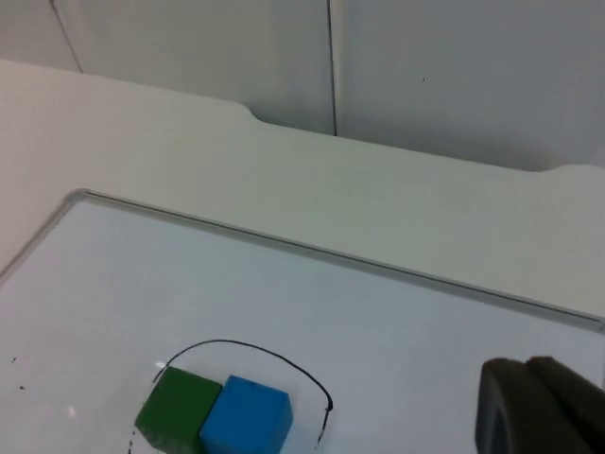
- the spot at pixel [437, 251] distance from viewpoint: 582 millimetres
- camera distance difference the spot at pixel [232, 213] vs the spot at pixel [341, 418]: 174 millimetres
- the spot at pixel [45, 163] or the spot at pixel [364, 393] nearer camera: the spot at pixel [364, 393]
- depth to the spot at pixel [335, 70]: 687 millimetres
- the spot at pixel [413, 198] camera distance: 637 millimetres
